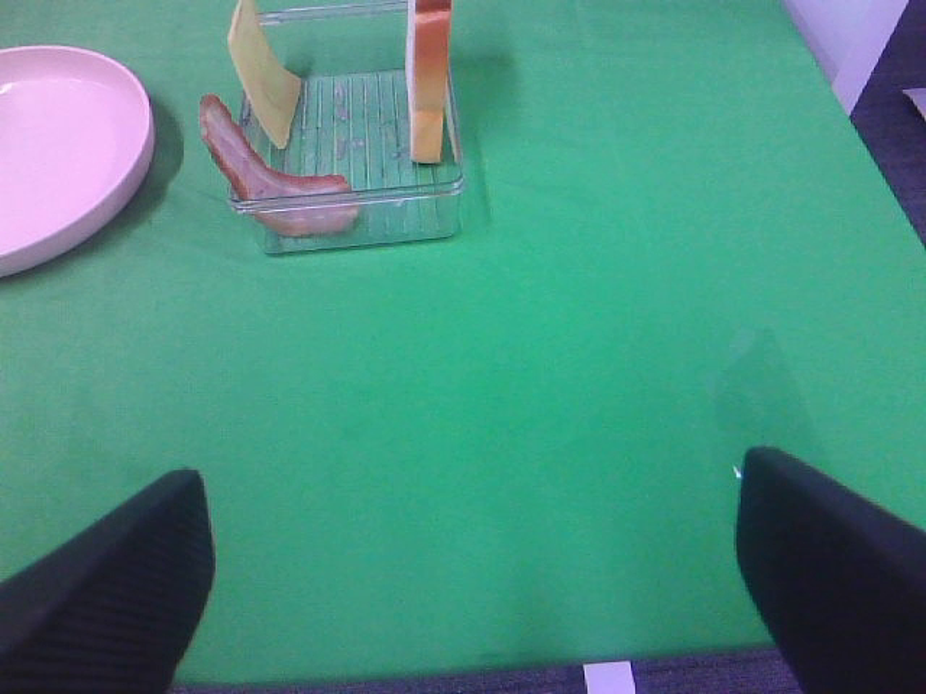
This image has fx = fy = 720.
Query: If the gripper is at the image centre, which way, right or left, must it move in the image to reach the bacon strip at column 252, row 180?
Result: left
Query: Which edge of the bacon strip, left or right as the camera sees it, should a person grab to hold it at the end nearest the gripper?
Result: right
